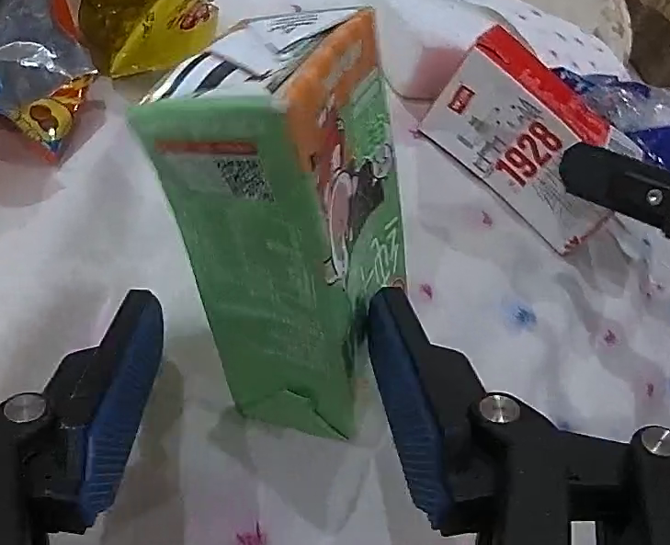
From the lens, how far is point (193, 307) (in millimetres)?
144

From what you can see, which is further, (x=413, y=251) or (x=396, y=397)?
(x=413, y=251)

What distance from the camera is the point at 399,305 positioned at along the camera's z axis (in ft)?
0.375

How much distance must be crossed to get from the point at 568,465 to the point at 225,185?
0.070 m

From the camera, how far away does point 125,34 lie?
16.4 cm

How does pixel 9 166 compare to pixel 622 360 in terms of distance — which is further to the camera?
pixel 622 360

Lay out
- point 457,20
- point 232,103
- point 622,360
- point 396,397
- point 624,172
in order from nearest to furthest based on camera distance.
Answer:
point 232,103, point 396,397, point 624,172, point 622,360, point 457,20

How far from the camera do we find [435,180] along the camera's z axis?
0.214 meters

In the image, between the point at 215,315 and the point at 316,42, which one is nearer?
the point at 316,42

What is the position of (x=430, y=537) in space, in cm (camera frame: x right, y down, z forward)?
(2.6, 7.0, 13.6)

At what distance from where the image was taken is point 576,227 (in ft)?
0.691

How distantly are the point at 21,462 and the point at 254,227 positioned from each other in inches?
2.10

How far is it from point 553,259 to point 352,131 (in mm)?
144

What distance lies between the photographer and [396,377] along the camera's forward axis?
0.104 m

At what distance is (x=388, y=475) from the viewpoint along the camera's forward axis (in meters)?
0.141

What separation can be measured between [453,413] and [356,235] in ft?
0.133

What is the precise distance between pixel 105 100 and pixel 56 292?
0.073m

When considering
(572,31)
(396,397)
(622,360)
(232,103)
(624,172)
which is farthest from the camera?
(572,31)

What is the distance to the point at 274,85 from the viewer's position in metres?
0.082

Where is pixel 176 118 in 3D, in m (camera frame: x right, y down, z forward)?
(-0.024, -0.024, 0.083)

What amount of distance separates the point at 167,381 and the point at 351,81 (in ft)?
0.268

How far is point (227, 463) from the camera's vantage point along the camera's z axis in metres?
0.127

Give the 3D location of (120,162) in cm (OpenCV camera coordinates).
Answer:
(-6.4, -3.2, 15.9)
